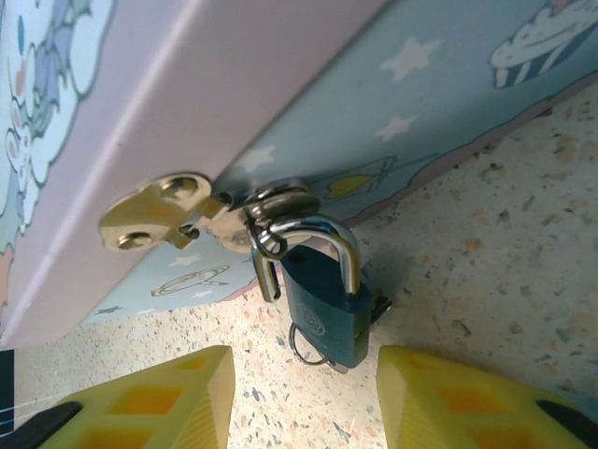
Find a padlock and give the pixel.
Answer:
column 322, row 304
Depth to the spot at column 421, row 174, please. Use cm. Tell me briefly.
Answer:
From the viewpoint of this photo, the spot at column 421, row 174 is 8.4 cm away.
